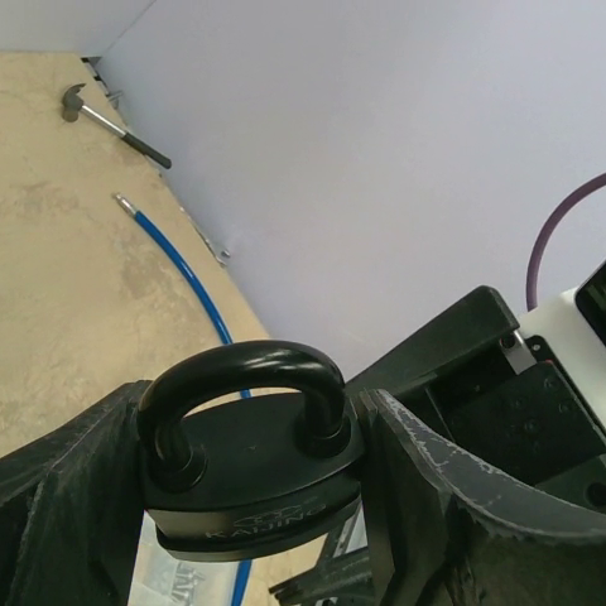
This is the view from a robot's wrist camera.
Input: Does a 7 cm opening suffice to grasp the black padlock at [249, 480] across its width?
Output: Yes.
